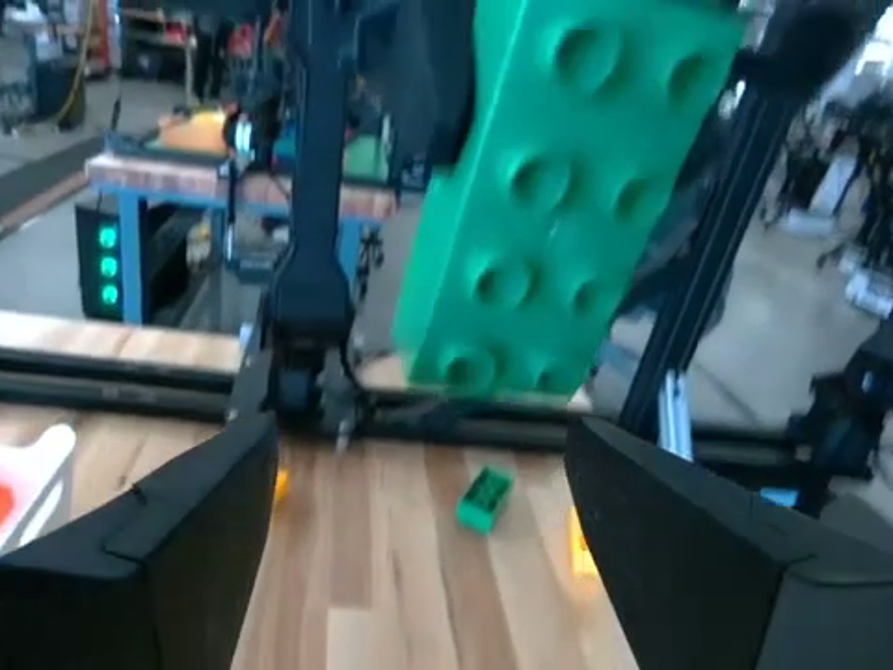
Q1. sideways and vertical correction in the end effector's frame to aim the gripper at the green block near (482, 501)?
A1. Go 8.0 centimeters to the right and 25.6 centimeters down.

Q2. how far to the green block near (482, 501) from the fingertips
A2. It measures 44.1 centimeters.

